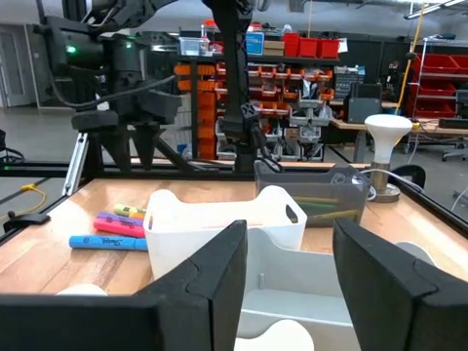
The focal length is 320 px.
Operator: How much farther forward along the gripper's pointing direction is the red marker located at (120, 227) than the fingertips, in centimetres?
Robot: 32.9 cm.
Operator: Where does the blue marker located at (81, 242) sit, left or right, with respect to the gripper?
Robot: Left.
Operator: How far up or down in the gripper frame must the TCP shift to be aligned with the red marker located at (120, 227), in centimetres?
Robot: 18.5 cm down.
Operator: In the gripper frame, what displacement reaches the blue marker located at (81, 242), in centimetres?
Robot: 26.3 cm left, 18.7 cm down, 29.1 cm forward.
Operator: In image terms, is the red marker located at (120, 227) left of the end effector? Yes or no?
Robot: Yes.
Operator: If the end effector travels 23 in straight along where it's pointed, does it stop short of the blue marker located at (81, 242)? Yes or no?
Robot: No.
